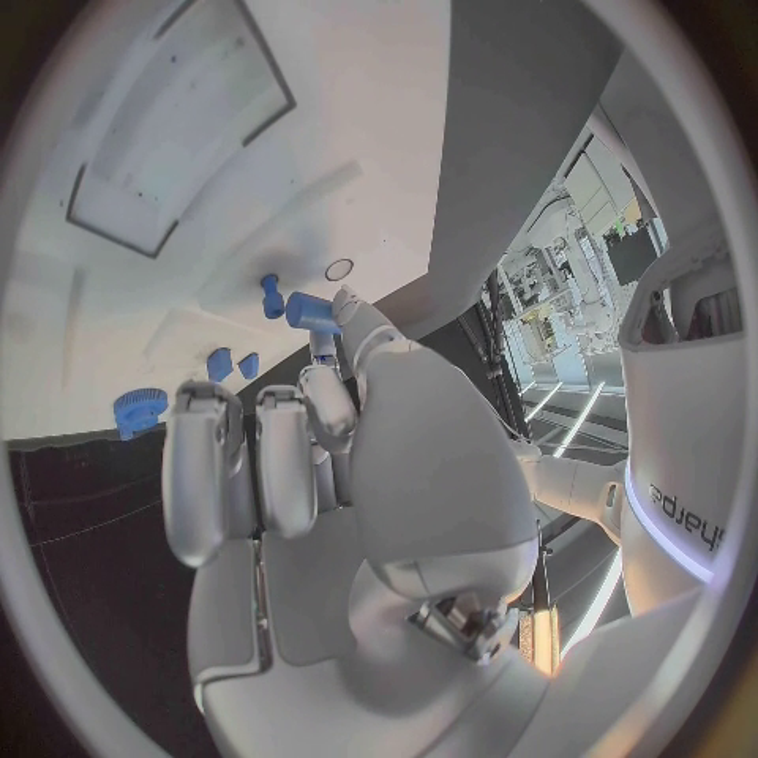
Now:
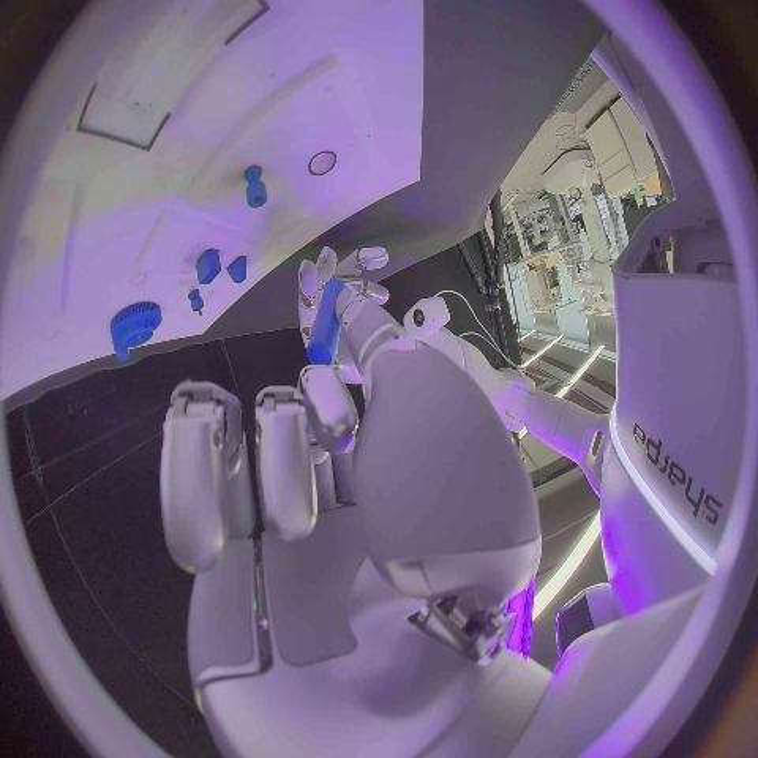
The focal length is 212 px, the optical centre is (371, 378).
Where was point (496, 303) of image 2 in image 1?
[498, 370]
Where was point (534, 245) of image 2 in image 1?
[525, 300]
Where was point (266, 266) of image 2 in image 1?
[277, 358]
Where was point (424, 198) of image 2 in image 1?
[429, 286]
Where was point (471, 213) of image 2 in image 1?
[471, 291]
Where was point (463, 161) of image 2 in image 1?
[467, 249]
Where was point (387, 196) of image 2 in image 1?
[396, 290]
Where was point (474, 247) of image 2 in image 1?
[473, 319]
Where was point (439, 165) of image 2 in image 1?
[446, 256]
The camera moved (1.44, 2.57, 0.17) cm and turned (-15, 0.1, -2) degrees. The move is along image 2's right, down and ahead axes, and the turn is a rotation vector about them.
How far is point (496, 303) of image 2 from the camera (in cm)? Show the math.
Match in image 1: (498, 370)
Lens distortion: too large to triangulate
Depth by eye ≈ 59.6 cm
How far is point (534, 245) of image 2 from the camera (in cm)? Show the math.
Match in image 1: (525, 300)
Lens distortion: too large to triangulate
Depth by eye ≈ 247.0 cm
